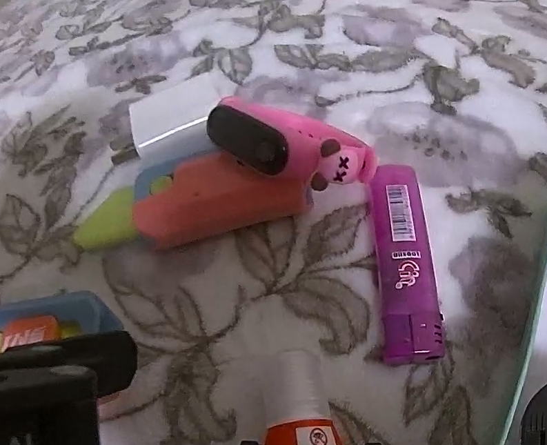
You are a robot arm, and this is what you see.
Question: From the camera's point of view, how much farther is point x=105, y=161 than point x=296, y=172?
a) 0.008 m
b) 0.068 m
c) 0.033 m
d) 0.016 m
Answer: b) 0.068 m

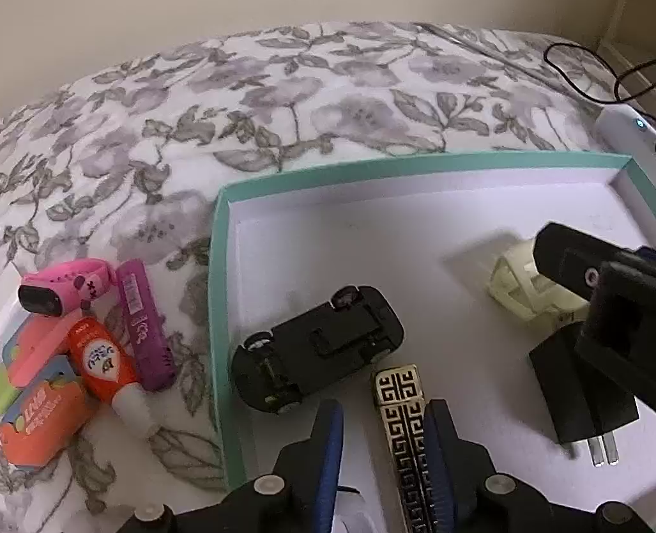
Question: From the camera's point of view, how much farther is point x=139, y=58 than point x=621, y=165?
a) 0.493 m
b) 0.166 m
c) 0.343 m
d) 0.239 m
Answer: b) 0.166 m

